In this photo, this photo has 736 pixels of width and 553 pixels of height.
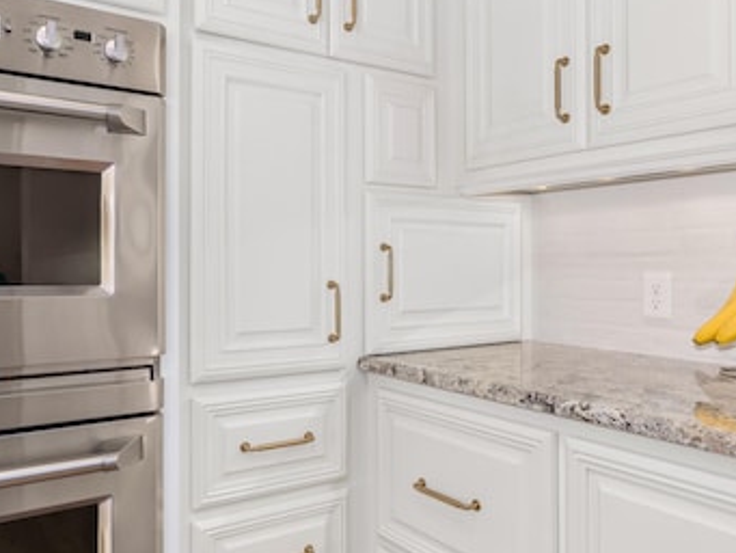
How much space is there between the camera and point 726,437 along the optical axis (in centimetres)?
93

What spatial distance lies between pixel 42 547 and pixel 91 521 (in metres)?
0.09

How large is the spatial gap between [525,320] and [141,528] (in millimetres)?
1194

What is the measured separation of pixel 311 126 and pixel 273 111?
0.34 ft

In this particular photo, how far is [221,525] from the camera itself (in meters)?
1.40

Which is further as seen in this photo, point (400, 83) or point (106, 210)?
point (400, 83)

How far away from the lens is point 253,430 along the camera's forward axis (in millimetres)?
1441

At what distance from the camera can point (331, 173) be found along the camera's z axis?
1.55 meters

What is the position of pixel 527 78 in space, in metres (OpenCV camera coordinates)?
(0.38, -0.48, 1.61)

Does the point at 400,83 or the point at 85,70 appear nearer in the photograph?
the point at 85,70

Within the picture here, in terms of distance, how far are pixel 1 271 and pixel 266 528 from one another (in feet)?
2.60

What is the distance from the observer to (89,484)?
47.3 inches

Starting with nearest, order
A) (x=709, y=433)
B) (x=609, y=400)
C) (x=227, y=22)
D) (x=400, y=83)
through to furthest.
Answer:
(x=709, y=433) → (x=609, y=400) → (x=227, y=22) → (x=400, y=83)

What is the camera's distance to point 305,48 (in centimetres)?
151

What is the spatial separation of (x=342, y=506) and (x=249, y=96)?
0.98 meters

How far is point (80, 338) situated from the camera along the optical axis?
1186mm

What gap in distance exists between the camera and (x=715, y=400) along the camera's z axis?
1175 mm

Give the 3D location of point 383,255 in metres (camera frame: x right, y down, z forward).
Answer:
(0.03, -0.05, 1.64)

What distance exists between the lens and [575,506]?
1.15 metres

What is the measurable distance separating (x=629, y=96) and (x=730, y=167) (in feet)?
0.92

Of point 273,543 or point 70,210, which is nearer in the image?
point 70,210

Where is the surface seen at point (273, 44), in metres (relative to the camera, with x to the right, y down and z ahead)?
(-0.22, -0.53, 1.45)

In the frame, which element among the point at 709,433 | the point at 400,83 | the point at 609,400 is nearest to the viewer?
the point at 709,433
